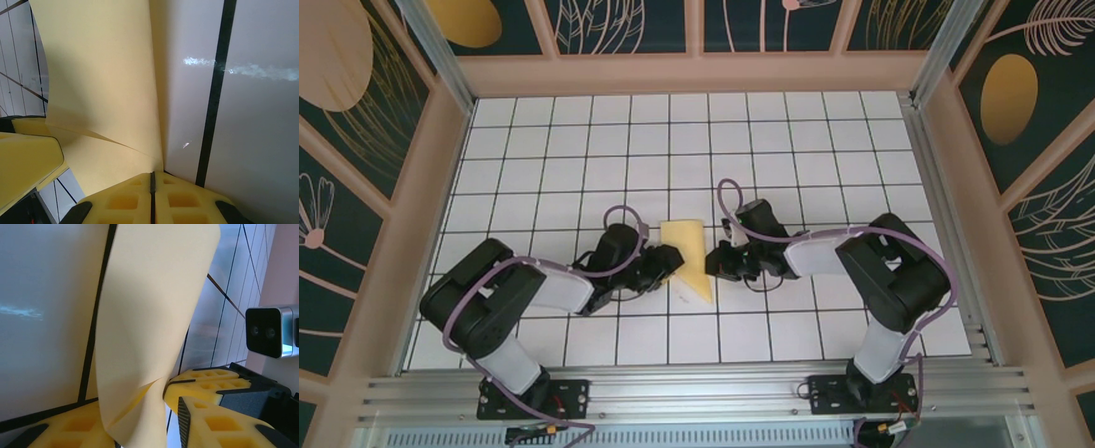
vertical error from the tool axis to the paper seen at x=149, y=317, wrist view - Up by 3.9 centimeters.
the paper seen at x=149, y=317 sideways correction - Left by 0.1 centimeters.
the paper seen at x=149, y=317 along-axis offset from the jaw tips - 2.2 centimeters.
